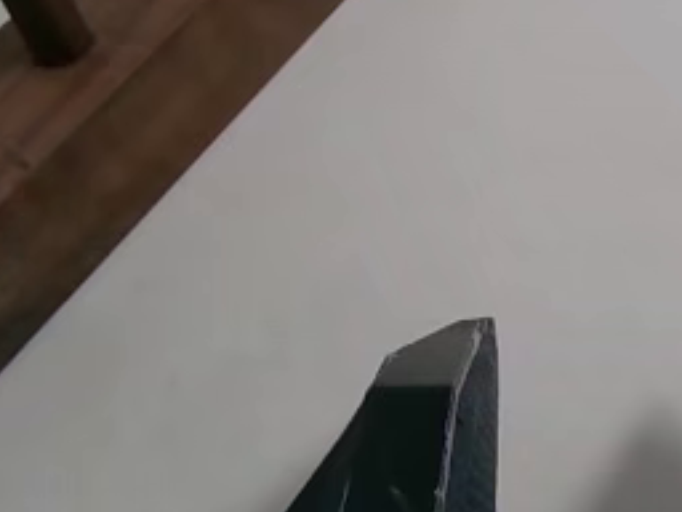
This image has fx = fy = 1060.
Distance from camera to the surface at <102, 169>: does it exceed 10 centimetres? yes
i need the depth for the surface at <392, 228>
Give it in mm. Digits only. 150
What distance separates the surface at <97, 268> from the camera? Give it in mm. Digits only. 154
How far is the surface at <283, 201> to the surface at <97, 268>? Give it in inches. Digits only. 1.1
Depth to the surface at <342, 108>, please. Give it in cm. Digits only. 16.7
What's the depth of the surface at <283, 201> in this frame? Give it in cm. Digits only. 15.7
